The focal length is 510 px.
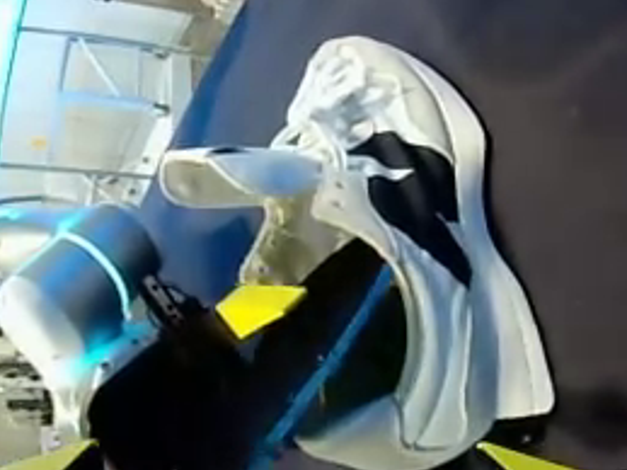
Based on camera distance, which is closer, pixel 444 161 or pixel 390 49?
pixel 444 161

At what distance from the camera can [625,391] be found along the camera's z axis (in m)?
0.197

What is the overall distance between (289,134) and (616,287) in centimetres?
19.1

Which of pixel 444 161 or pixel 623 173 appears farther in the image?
pixel 444 161

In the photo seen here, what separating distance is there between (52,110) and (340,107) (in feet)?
12.465

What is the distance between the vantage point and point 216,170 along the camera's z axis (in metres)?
0.226

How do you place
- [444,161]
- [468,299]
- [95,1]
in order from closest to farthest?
[468,299]
[444,161]
[95,1]

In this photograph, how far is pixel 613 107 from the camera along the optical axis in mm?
215

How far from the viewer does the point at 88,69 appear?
327.3 cm

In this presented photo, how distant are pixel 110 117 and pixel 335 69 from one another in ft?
12.416

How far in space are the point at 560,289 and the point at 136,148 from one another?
414.8 cm

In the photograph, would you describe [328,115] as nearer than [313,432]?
No

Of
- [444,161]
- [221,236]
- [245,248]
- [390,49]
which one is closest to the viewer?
[444,161]

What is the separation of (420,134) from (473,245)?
6.8 centimetres

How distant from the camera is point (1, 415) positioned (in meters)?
5.413

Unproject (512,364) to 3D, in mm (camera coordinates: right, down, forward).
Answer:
(97, 62, 231)

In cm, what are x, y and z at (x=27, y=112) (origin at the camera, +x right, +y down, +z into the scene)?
(-213.6, -94.8, 335.6)

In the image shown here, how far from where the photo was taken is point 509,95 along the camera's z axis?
273 mm

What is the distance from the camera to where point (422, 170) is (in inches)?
10.39

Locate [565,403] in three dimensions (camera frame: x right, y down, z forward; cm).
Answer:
(12.7, 8.2, 22.4)

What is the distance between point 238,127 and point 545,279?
449mm

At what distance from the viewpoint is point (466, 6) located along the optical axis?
11.94 inches

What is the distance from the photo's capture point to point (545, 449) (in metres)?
0.229
